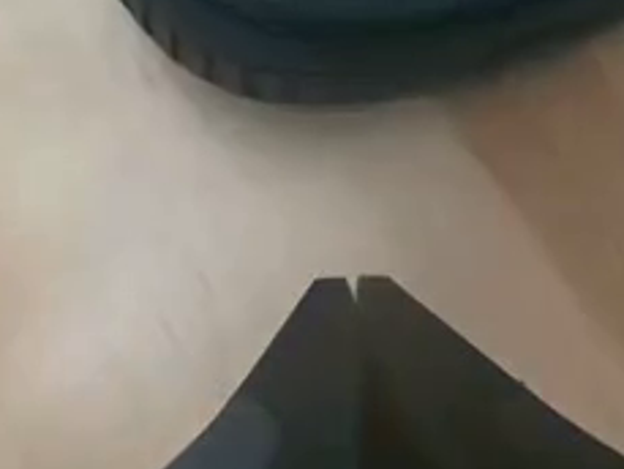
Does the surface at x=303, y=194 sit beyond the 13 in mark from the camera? no
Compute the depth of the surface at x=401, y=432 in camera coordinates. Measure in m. Approximately 0.079 m.
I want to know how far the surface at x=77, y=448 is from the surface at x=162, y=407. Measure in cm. That's roughly 1.4 cm.
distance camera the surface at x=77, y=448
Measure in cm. I'd estimate 13.8 cm.
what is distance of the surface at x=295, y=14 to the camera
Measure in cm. 11.2 cm, roughly.
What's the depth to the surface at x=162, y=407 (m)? 0.139 m or so.
